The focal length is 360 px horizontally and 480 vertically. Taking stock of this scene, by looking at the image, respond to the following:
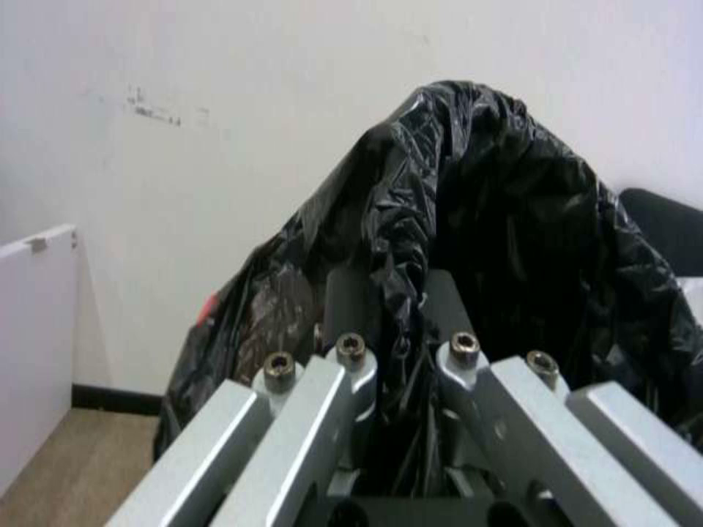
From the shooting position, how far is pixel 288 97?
980mm

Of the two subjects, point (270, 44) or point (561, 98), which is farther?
point (561, 98)

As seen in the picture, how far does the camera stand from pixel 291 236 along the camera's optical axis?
0.142m

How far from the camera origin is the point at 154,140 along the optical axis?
3.082 ft

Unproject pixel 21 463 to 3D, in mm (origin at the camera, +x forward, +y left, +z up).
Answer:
(787, 727, -337)

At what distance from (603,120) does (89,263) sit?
5.148 feet

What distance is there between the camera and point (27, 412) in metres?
0.785

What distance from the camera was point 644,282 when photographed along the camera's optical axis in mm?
200

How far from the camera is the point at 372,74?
3.288 ft

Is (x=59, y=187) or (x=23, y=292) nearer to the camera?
(x=23, y=292)

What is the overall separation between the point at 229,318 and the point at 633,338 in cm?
22.2

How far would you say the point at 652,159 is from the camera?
1.198m

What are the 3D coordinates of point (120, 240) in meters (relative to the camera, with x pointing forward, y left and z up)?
(0.962, 0.622, 0.043)

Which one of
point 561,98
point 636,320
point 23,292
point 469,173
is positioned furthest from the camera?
point 561,98

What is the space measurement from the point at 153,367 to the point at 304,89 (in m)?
0.734

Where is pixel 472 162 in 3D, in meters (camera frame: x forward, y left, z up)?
(0.166, -0.057, 0.035)

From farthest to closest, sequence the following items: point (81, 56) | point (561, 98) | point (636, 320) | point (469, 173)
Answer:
point (561, 98), point (81, 56), point (636, 320), point (469, 173)

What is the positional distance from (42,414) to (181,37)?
76.9 centimetres

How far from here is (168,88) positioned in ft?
3.033

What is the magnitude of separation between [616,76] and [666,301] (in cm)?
122.1

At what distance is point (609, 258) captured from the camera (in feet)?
0.675

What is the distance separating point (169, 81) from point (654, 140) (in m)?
1.513

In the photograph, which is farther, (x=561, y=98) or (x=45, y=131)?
(x=561, y=98)
